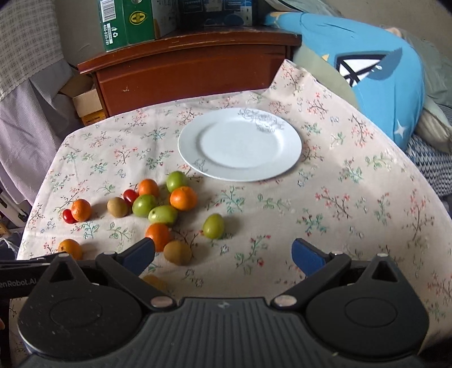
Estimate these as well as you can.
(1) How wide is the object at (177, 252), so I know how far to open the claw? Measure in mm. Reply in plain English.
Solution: That'd be about 30 mm.
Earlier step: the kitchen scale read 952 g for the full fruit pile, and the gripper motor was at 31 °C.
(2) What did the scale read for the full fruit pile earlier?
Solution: The scale read 952 g.
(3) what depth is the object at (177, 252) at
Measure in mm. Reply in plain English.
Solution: I'd say 204 mm.
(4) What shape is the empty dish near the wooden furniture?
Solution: It is round.
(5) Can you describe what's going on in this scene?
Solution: A black gripper reaches in from the bottom over a surface covered with a floral cloth. A group of small orange, green, red and tan fruit-like items lies to the left of an empty white plate. Behind them are a brown wooden piece of furniture, a green box and some blue and grey fabric.
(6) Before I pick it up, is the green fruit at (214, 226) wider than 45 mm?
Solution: No
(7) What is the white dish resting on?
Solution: It is resting on a pale cloth with a small floral print.
